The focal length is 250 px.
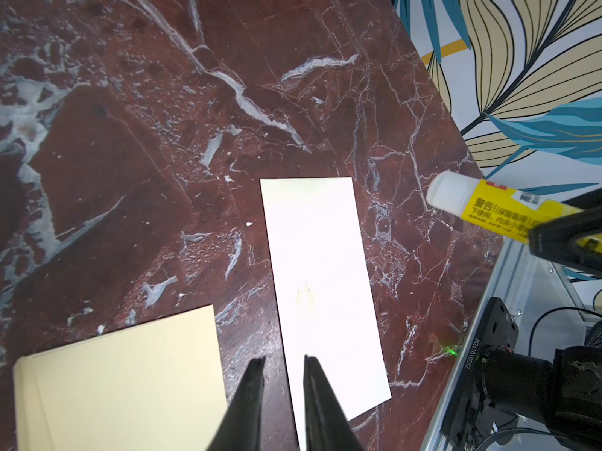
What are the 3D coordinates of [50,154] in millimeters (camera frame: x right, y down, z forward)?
(-164, -44, 153)

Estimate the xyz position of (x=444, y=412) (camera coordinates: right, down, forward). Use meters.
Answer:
(0.168, 0.207, 0.314)

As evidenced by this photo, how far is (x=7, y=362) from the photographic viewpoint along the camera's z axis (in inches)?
5.17

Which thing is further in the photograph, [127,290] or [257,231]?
[257,231]

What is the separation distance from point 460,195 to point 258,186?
0.499ft

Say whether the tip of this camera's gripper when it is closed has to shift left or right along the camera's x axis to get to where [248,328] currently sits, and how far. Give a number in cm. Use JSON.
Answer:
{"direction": "left", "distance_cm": 3.6}

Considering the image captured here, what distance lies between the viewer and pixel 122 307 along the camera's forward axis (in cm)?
16.3

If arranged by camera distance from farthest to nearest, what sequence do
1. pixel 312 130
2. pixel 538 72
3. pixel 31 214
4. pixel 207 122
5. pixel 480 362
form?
pixel 538 72 > pixel 480 362 > pixel 312 130 > pixel 207 122 > pixel 31 214

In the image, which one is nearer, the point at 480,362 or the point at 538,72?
the point at 480,362

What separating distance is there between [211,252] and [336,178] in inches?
5.99

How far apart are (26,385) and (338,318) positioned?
0.751ft

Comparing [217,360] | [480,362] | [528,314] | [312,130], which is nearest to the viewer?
[217,360]

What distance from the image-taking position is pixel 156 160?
186mm

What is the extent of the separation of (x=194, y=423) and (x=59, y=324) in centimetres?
11.0

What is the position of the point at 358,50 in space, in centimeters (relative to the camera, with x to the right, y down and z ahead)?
(7.2, -20.7, 32.6)

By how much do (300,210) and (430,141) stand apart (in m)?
0.251

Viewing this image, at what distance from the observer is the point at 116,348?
6.19 inches

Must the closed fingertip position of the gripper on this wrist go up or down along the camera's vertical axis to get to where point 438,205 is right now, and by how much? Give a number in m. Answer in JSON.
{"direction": "up", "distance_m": 0.063}

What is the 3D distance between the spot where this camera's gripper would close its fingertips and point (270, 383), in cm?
13.7

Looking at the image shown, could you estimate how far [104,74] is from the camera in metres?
0.175

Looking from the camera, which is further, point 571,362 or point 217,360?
point 571,362

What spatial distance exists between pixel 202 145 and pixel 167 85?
2.02 inches

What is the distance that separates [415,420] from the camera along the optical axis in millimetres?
291

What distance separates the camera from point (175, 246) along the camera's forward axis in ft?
0.609

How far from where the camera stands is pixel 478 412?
1.071 feet

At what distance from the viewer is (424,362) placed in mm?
311

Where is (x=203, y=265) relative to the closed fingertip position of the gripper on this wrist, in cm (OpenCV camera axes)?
(-7.0, -2.0, 9.9)
